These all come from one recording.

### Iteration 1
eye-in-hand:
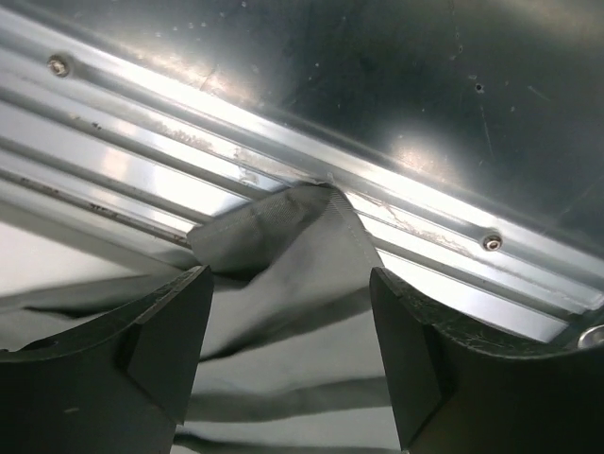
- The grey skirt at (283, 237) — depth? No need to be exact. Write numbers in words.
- twenty-two centimetres

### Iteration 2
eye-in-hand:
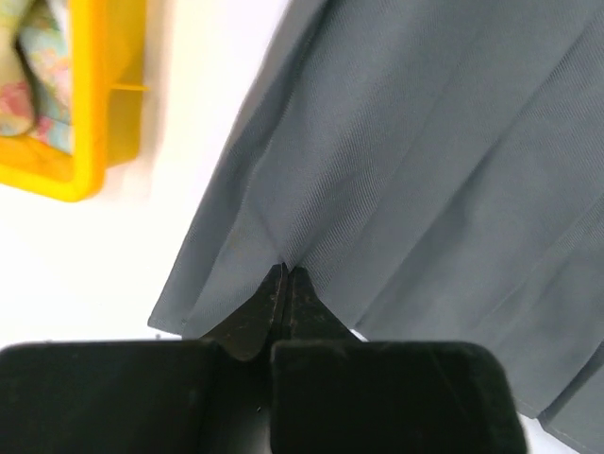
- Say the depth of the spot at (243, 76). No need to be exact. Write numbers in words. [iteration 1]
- seventeen centimetres
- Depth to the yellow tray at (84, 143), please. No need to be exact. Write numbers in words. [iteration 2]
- nineteen centimetres
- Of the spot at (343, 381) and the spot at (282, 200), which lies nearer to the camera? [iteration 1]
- the spot at (282, 200)
